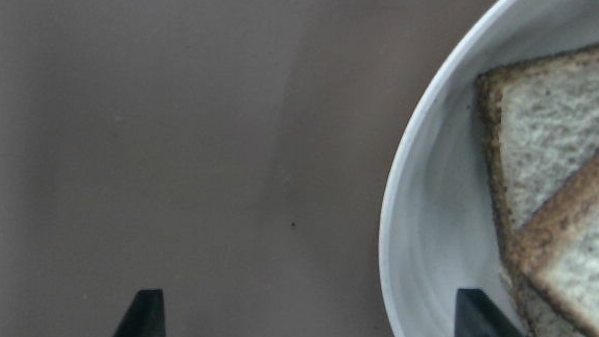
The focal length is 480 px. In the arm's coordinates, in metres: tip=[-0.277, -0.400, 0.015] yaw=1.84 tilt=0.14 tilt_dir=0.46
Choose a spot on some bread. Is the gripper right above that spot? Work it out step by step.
Bread: at (537, 103)
Where the gripper would land: (298, 260)
Error right in the picture ≈ 0.073 m
Error up in the picture ≈ 0.064 m
Picture right, in the arm's axes = (cos(yaw), sin(yaw)) = (cos(1.84), sin(1.84)) = (-0.266, 0.964)
Picture up, in the arm's axes = (-sin(yaw), cos(yaw)) = (-0.964, -0.266)
Move = error right × picture right + error up × picture up = 0.073 × (-0.266, 0.964) + 0.064 × (-0.964, -0.266) = (-0.081, 0.053) m
Target = tip + move = (-0.277, -0.400) + (-0.081, 0.053) = (-0.358, -0.347) m
Distance to move = √((-0.081)² + 0.053²) = 0.097 m
Lined up (within 0.02 m)? 0.097 ≥ 0.02, so no
